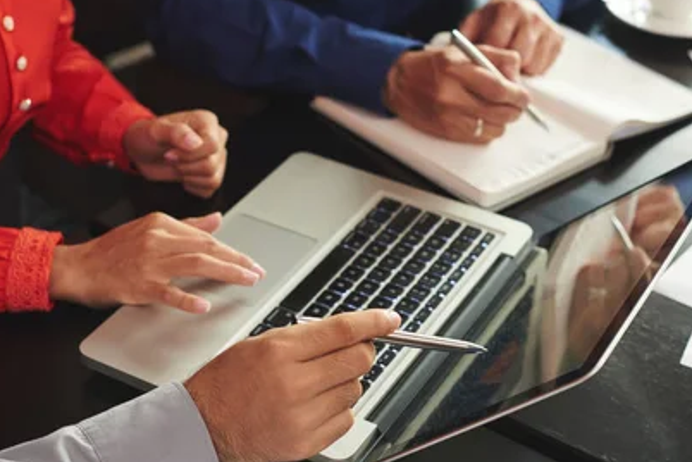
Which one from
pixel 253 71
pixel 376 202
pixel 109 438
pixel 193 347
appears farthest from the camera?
pixel 253 71

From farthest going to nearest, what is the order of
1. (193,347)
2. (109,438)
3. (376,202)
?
(376,202)
(193,347)
(109,438)

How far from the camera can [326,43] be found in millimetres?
1322

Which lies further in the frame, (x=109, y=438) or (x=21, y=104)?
(x=21, y=104)

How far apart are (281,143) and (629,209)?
1.31ft

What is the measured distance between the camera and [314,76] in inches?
51.7

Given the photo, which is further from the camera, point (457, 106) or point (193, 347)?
point (457, 106)

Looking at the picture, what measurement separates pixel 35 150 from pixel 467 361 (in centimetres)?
112

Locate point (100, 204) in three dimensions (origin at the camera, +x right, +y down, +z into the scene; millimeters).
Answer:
(-375, -41, 1702)

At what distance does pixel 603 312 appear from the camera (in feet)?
2.91

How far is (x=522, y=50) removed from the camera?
1.32m

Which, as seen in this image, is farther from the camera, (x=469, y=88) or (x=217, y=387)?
(x=469, y=88)

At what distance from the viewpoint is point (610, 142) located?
120cm

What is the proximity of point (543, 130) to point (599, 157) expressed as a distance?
0.07 metres

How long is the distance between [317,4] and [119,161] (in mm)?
415

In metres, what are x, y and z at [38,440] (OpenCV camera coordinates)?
(-0.22, 0.15, 0.79)

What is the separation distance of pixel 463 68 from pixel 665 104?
9.2 inches

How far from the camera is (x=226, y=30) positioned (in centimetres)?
136

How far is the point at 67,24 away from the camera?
1.36 m

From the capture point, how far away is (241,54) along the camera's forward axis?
135cm

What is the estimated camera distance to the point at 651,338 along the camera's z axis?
956 millimetres

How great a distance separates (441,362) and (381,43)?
0.52 meters

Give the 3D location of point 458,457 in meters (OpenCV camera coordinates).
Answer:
(0.09, 0.17, 0.85)
